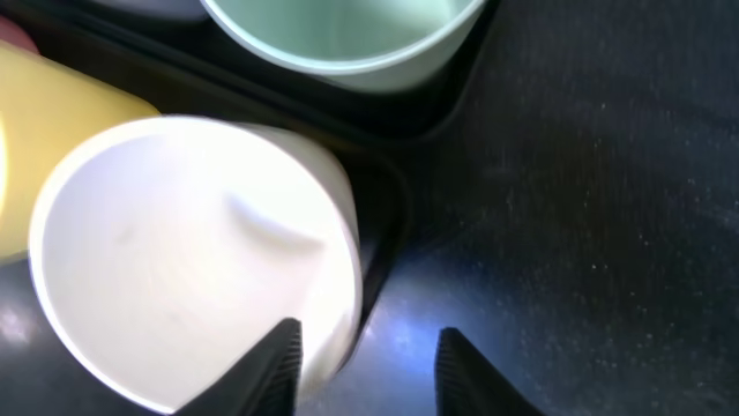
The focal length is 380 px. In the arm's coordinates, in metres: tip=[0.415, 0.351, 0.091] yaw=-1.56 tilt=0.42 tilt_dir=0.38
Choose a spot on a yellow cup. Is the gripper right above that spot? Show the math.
Yellow cup: pixel (60, 105)
Spot straight below the gripper: (394, 277)
Error right in the image ≈ -0.094 m
Error up in the image ≈ 0.062 m
Image right, in the arm's axes = (cos(yaw), sin(yaw)) = (cos(-1.56), sin(-1.56)) = (0.011, -1.000)
Image up, in the arm's axes = (-sin(yaw), cos(yaw)) = (1.000, 0.011)
Move = error right × image right + error up × image up = -0.094 × (0.011, -1.000) + 0.062 × (1.000, 0.011) = (0.061, 0.095) m
Target = tip + move = (0.415, 0.351) + (0.061, 0.095) = (0.476, 0.446) m
Length of the move = √(0.061² + 0.095²) = 0.113 m
Lined up (within 0.02 m)? 0.113 ≥ 0.02, so no
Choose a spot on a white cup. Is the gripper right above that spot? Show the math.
White cup: pixel (193, 237)
Spot straight below the gripper: (394, 277)
Error right in the image ≈ -0.061 m
Error up in the image ≈ 0.023 m
Image right, in the arm's axes = (cos(yaw), sin(yaw)) = (cos(-1.56), sin(-1.56)) = (0.011, -1.000)
Image up, in the arm's axes = (-sin(yaw), cos(yaw)) = (1.000, 0.011)
Move = error right × image right + error up × image up = -0.061 × (0.011, -1.000) + 0.023 × (1.000, 0.011) = (0.022, 0.061) m
Target = tip + move = (0.415, 0.351) + (0.022, 0.061) = (0.437, 0.412) m
Length of the move = √(0.022² + 0.061²) = 0.065 m
Lined up (within 0.02 m)? 0.065 ≥ 0.02, so no
